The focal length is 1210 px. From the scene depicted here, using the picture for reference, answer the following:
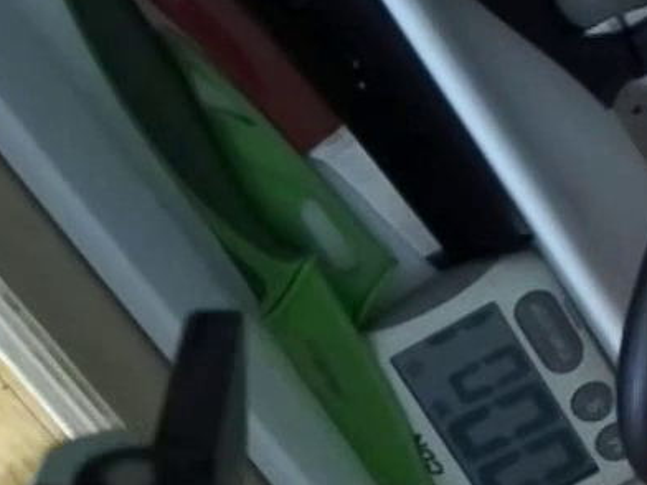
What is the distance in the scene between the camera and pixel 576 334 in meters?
0.34

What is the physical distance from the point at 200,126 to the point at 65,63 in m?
0.04

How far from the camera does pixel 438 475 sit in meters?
0.35

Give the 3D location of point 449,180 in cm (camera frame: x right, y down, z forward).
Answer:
(3.4, -1.7, 32.5)

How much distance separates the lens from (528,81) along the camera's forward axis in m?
0.32

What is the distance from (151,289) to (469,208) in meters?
0.09

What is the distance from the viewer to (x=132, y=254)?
0.30 m

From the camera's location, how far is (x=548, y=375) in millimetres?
340

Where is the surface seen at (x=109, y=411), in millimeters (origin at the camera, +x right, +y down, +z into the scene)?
(-47, 37, 269)

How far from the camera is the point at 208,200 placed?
32.6cm

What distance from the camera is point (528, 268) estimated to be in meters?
0.33

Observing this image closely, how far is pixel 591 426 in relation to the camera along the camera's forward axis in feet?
1.13

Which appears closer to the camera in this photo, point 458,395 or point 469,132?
point 469,132

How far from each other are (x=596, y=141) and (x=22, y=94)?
0.498 feet

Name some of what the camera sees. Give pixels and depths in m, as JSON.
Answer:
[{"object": "red-handled knife", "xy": [220, 15], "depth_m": 0.316}, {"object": "timer", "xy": [500, 403], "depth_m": 0.346}, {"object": "green knife", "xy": [344, 388], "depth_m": 0.345}]

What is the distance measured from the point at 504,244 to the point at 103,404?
12.1 centimetres
